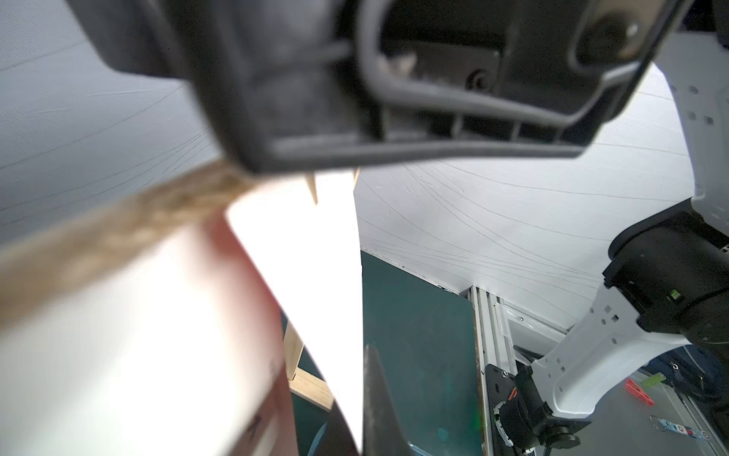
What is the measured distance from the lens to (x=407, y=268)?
0.734 meters

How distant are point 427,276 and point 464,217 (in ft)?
0.664

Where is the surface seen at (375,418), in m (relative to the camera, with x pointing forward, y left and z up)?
(0.063, -0.004, -0.046)

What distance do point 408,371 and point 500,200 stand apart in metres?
0.384

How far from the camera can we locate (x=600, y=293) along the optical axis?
0.310 m

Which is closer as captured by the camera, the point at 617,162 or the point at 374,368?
the point at 374,368

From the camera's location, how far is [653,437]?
0.525 m

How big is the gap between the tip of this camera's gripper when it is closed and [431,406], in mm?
443

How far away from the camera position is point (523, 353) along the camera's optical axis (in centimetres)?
59.9

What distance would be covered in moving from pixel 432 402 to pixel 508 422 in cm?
12.5

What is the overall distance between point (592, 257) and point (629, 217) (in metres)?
0.101

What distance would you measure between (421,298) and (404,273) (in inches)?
2.89

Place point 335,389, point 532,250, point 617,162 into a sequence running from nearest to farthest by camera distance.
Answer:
point 335,389, point 617,162, point 532,250

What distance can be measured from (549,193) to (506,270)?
0.678ft

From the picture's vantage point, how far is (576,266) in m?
0.582

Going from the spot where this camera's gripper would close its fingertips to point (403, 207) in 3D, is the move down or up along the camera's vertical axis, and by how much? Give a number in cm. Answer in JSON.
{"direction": "up", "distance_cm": 8.3}

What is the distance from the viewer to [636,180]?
470mm

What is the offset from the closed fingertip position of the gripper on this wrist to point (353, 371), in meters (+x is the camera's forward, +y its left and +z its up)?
(-0.019, 0.002, 0.008)

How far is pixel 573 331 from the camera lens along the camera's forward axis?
1.146 feet

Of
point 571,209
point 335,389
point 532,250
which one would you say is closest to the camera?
point 335,389

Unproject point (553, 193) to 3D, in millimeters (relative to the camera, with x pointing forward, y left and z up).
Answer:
(522, -393, 52)

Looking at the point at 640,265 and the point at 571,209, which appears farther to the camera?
the point at 571,209

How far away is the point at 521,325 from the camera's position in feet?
2.133

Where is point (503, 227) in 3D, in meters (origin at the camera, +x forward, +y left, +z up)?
(0.589, -0.328, -0.013)

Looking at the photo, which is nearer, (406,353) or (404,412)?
(404,412)

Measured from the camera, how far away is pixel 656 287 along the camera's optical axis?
0.832 ft

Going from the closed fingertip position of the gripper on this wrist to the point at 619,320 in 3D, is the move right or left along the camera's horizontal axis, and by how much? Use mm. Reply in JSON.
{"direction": "right", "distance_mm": 295}
